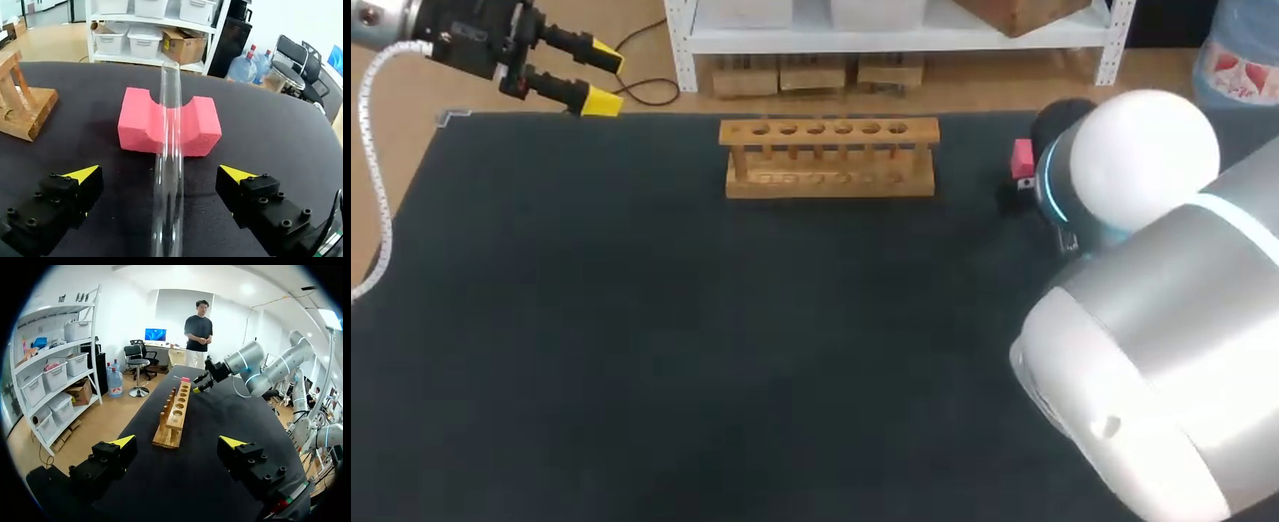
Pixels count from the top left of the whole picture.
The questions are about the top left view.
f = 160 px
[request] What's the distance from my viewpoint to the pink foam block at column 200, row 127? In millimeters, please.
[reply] 120 mm
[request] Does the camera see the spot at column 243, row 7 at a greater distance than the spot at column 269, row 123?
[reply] yes
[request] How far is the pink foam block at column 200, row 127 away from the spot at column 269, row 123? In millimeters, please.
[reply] 147 mm
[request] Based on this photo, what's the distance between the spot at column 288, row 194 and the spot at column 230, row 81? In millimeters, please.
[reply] 199 mm
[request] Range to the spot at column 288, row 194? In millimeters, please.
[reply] 135 mm
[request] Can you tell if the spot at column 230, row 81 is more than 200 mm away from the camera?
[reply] yes
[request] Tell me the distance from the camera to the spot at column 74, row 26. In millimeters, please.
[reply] 2146 mm
